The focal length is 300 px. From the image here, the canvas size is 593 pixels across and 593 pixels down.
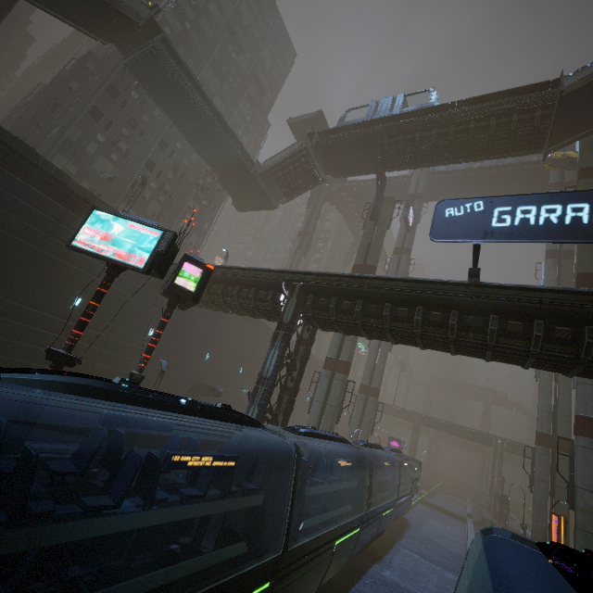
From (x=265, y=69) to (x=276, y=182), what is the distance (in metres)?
27.6

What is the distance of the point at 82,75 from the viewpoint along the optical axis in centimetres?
2959

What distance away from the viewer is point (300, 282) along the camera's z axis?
16922 millimetres

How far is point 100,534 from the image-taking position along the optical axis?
414 cm

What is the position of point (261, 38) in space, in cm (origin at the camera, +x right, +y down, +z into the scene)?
(-536, -3982, 4575)

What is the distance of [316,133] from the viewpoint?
28.7 m

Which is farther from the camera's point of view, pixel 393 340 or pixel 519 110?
pixel 519 110

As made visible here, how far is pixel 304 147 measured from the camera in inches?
1187

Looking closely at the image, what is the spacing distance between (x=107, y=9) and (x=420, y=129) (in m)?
24.0

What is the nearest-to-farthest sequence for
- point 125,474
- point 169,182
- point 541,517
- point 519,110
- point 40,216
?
point 125,474 < point 40,216 < point 519,110 < point 541,517 < point 169,182

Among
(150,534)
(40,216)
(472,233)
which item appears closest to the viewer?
(150,534)

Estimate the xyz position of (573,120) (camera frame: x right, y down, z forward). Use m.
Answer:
(19.75, -12.54, 21.17)

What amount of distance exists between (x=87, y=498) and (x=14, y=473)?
1096mm

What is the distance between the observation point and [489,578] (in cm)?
539

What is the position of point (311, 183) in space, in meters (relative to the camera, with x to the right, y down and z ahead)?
(1.63, -12.00, 31.59)

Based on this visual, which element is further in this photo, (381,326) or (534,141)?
(534,141)

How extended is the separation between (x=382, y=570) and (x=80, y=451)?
19.4 metres

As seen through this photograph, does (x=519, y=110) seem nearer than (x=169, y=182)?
Yes

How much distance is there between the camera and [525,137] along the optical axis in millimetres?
21125

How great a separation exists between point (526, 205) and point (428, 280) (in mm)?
4038

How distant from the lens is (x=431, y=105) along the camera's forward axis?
2402cm

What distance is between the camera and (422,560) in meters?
20.8

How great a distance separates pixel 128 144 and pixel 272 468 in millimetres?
34991
